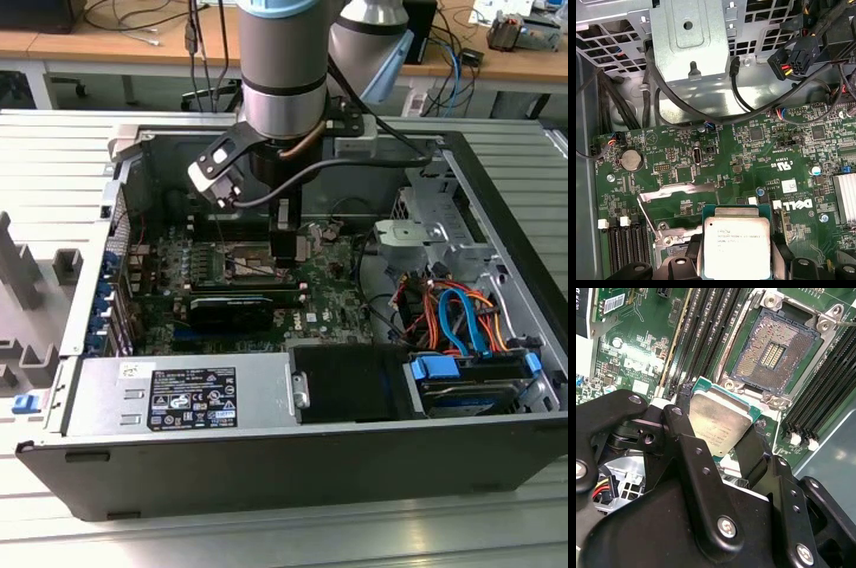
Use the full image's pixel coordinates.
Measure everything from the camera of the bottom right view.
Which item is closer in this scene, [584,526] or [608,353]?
[584,526]

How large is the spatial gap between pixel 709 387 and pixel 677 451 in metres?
0.068

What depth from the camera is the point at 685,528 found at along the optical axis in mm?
65

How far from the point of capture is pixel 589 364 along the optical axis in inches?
7.14

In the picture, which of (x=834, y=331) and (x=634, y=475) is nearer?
(x=834, y=331)

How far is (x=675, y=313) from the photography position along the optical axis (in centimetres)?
17.1

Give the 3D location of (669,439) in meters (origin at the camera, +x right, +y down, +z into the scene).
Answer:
(-0.020, 0.005, 0.099)

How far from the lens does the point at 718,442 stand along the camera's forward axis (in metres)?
0.156

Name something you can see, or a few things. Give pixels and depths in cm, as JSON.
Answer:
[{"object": "cpu", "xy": [716, 416], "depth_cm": 14.8}, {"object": "green motherboard", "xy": [632, 370], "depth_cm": 19.4}]

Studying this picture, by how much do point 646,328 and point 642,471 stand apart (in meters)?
0.173

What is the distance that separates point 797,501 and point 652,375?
0.156 m

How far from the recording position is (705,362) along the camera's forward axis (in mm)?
190

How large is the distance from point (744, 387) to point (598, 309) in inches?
5.07

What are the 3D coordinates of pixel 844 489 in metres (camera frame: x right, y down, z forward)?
(0.109, 0.052, 0.202)

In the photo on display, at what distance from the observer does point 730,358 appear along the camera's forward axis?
7.50 inches

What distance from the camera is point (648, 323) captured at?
6.84 inches

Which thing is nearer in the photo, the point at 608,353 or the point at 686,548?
the point at 686,548

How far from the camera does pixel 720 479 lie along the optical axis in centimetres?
8.1
